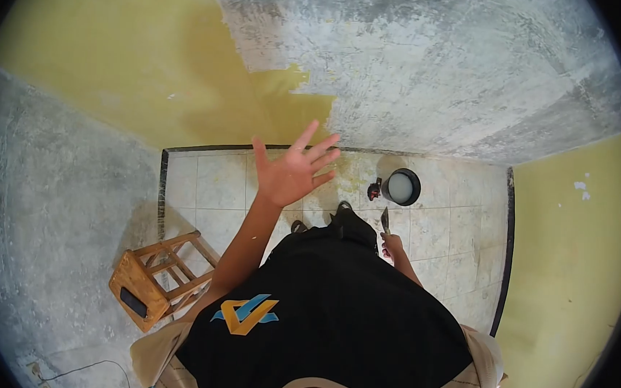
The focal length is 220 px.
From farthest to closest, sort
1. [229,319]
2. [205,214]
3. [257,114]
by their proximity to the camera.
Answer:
[205,214] → [257,114] → [229,319]

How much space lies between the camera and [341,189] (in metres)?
1.524

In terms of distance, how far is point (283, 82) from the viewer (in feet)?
2.226

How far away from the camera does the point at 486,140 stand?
1012mm

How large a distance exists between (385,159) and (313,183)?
4.110 feet

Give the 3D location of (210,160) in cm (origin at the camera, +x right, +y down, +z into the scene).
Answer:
(-73.2, -24.3, 150.0)

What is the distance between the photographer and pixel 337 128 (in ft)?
3.585

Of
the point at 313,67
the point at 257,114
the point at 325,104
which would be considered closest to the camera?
the point at 313,67

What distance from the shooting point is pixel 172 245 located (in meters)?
1.129

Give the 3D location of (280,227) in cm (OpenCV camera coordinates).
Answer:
(-20.0, 22.7, 146.6)

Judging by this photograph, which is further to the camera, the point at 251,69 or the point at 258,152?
the point at 251,69

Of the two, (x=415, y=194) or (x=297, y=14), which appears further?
(x=415, y=194)

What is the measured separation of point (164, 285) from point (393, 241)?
5.440 feet

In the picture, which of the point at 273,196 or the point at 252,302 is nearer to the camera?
the point at 252,302

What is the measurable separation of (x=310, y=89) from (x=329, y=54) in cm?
20.8

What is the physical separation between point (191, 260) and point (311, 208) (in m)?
0.967

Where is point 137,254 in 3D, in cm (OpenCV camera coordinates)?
(-78.6, 28.7, 76.4)

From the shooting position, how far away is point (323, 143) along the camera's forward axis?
39.2 cm

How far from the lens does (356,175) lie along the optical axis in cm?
152.1

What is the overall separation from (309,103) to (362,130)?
37.9 cm

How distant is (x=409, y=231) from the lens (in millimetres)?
1497

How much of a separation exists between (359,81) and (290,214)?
1019mm

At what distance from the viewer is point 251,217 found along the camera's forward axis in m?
0.435
